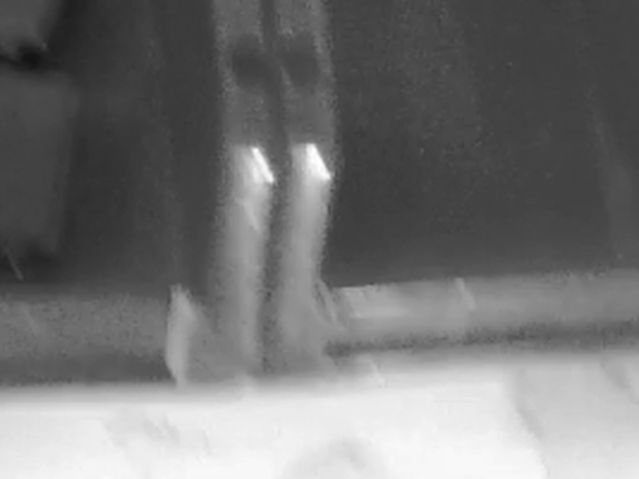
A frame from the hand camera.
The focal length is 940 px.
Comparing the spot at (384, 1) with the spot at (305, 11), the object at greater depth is the spot at (384, 1).
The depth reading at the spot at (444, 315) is 20.9cm.
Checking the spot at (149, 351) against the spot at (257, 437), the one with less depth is the spot at (149, 351).
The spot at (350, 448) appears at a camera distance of 24.0cm.
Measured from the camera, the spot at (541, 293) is 21.3cm away.
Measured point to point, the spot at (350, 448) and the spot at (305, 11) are 11.6cm apart.
